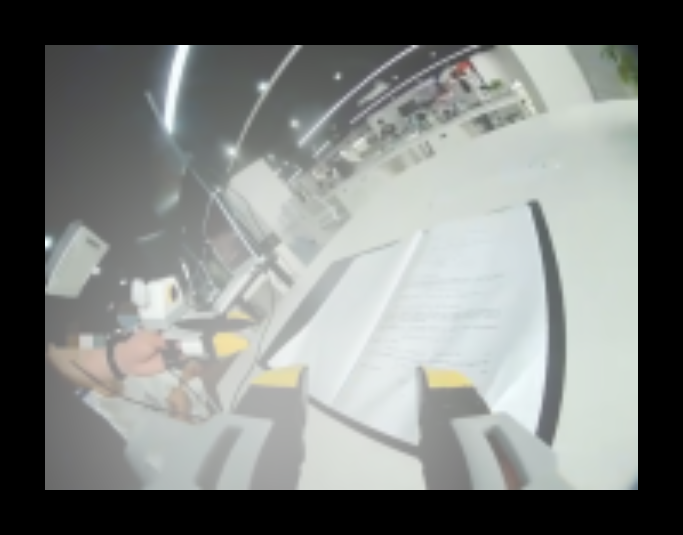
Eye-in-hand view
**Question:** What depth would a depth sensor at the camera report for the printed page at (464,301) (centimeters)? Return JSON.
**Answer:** {"answer_cm": 18.7}

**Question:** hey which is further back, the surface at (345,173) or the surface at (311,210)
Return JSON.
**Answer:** {"answer": "surface at (345,173)"}

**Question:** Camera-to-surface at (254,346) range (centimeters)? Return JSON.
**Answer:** {"answer_cm": 51.5}

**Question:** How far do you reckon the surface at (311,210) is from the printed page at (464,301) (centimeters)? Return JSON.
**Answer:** {"answer_cm": 351.4}

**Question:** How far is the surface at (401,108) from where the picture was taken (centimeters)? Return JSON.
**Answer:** {"answer_cm": 418.6}

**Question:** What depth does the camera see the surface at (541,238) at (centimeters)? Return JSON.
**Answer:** {"answer_cm": 16.7}

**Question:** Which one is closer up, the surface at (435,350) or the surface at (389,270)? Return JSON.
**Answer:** {"answer": "surface at (435,350)"}

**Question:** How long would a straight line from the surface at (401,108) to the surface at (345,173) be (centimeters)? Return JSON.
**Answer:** {"answer_cm": 220.6}

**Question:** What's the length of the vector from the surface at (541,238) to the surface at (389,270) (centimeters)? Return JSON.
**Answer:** {"answer_cm": 22.9}

